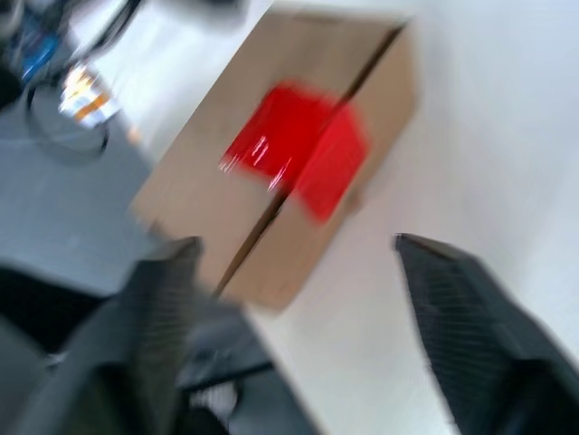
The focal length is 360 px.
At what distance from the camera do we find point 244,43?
20.2 cm

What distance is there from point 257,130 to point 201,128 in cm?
4.5

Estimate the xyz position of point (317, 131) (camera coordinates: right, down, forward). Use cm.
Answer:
(1.4, -3.4, 14.4)

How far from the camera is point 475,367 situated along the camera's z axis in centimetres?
6.4

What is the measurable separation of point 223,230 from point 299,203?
36 millimetres

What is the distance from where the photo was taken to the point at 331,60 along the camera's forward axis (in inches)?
6.57

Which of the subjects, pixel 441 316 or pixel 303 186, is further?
pixel 303 186

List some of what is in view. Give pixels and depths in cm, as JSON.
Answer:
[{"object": "box", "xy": [280, 163], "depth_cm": 14.8}]

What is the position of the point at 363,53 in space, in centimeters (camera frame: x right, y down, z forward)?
(3.6, -7.2, 16.0)

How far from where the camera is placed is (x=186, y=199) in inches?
6.98

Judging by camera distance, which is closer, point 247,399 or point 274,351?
point 274,351

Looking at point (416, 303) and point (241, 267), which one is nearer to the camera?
point (416, 303)

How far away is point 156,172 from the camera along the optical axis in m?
0.20

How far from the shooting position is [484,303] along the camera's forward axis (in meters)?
0.06

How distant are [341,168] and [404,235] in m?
0.07

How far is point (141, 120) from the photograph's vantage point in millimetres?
358

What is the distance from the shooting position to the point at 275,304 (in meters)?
0.19

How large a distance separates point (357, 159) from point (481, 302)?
0.376 ft
